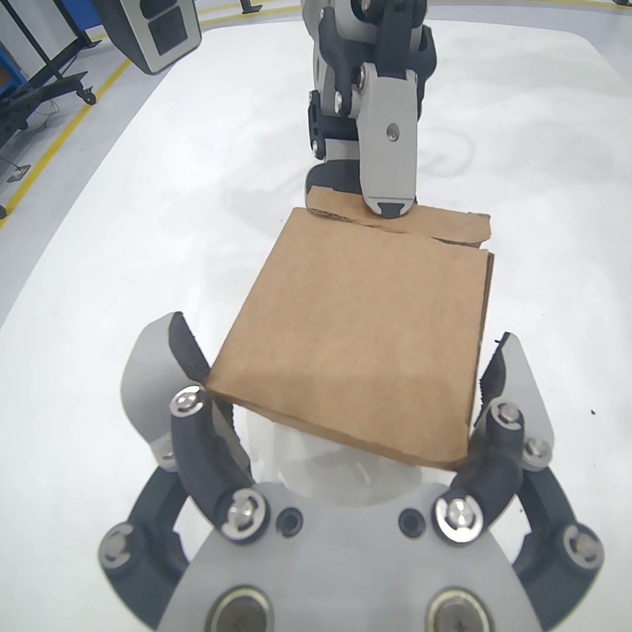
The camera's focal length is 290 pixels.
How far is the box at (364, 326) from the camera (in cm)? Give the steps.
Real size: about 8.3 cm
Edges: (243, 306), (479, 345)
Size in pixels = sqrt((479 - 243)^2 + (345 - 306)^2) = 239 px
Depth = focal length * real size / size in pixels = 290 * 8.3 / 239 = 10.1 cm
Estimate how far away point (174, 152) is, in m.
0.274
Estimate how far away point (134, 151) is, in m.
0.280
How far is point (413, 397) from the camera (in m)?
0.091
